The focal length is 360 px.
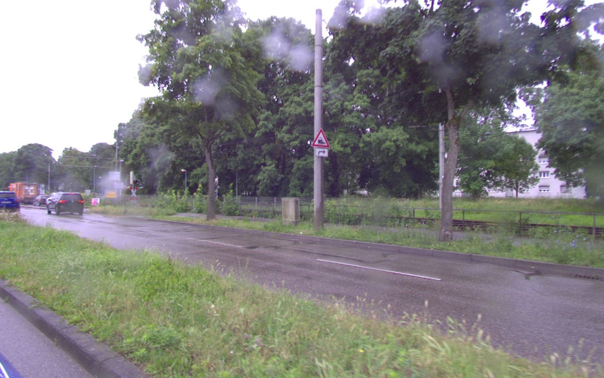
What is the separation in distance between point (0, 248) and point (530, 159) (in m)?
69.1

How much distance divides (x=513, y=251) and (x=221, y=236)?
386 inches

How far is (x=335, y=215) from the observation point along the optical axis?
1870 centimetres

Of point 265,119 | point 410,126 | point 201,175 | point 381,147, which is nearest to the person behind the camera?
point 381,147

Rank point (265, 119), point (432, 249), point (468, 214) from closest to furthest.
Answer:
point (432, 249), point (468, 214), point (265, 119)

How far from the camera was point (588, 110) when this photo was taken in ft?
67.1

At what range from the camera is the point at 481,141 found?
29.6 meters

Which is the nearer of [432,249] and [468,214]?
[432,249]

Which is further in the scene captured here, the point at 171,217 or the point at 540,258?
the point at 171,217

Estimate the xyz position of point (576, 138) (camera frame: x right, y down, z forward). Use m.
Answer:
(15.08, -2.70, 20.57)

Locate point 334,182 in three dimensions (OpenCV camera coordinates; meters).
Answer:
(3.55, -0.69, 39.84)

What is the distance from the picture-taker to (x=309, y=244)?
45.4 ft

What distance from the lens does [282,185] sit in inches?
1584

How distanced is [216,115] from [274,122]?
54.8ft

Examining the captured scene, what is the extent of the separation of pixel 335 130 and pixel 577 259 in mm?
26078

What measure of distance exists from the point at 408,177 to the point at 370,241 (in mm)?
23440

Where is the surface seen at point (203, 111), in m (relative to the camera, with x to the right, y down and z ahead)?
(-5.23, -3.98, 18.92)

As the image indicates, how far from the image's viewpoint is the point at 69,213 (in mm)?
25866

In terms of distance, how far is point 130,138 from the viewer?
195ft

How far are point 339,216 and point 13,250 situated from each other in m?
13.7

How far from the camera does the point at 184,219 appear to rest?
20170mm

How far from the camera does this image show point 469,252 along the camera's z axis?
32.3 ft

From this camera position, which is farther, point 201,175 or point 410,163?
point 201,175
